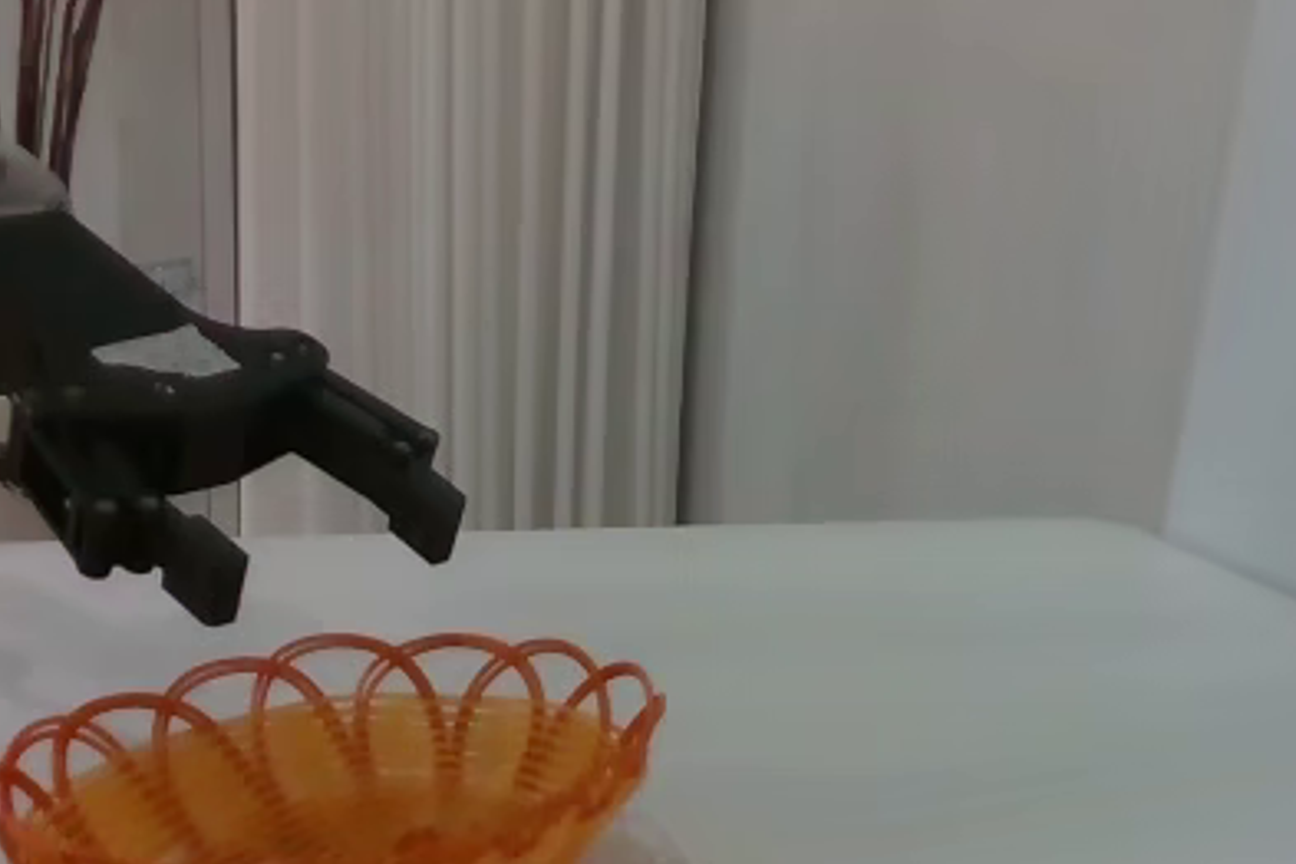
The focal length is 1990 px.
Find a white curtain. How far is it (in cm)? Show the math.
Location: (469, 206)
Edge pixels: (242, 219), (690, 219)
Size in pixels = 690 - 242 = 448 px
Real size ≈ 39.0 cm
Distance = focal length * real size / size in pixels = 1990 * 39.0 / 448 = 173.2 cm
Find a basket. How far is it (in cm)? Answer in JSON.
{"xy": [321, 816], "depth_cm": 50.7}
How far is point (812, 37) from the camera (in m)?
1.540
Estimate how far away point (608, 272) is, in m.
1.780
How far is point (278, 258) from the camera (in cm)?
170.5
